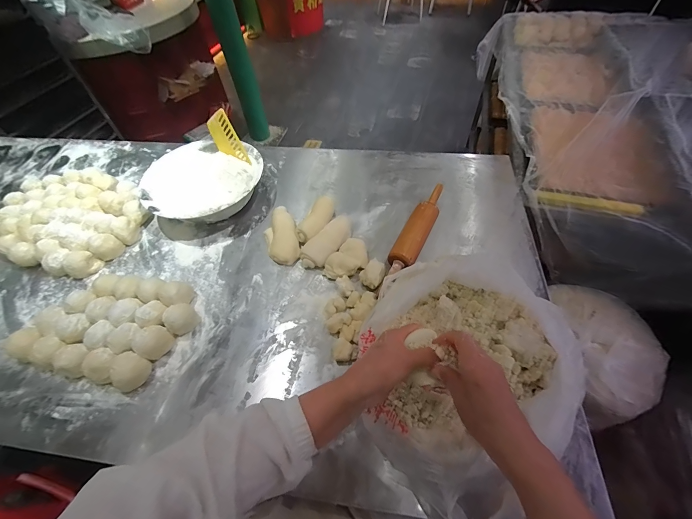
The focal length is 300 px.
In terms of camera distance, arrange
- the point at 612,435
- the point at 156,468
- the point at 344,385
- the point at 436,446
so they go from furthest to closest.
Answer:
the point at 612,435 → the point at 436,446 → the point at 344,385 → the point at 156,468

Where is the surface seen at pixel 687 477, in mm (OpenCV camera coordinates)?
(726, 464, 642)

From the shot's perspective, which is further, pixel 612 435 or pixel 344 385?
pixel 612 435

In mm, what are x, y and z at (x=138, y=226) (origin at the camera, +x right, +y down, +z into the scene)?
(-490, -78, 715)

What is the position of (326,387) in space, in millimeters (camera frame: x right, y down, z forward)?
(-24, 153, 363)

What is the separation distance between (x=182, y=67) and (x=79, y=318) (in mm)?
2270

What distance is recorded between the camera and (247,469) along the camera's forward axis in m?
0.29

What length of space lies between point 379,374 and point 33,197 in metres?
0.95

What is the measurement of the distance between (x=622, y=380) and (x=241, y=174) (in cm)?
93.6

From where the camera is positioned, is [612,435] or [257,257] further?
[612,435]

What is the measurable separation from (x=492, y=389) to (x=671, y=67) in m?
1.46

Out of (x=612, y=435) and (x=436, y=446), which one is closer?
(x=436, y=446)

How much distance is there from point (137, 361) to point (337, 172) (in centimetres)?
60.7

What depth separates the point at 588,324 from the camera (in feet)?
2.30

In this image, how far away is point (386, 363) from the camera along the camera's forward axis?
367 millimetres

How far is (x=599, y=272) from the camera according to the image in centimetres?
75.0

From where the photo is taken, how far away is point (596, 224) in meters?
0.74

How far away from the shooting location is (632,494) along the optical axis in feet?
2.26

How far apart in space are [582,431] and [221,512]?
1.607ft

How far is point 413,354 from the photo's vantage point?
0.38m

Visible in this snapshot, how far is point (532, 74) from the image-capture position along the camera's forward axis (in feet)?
3.58

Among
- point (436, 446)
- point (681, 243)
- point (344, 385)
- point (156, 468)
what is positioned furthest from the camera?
point (681, 243)

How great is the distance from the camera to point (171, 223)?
73.4 centimetres
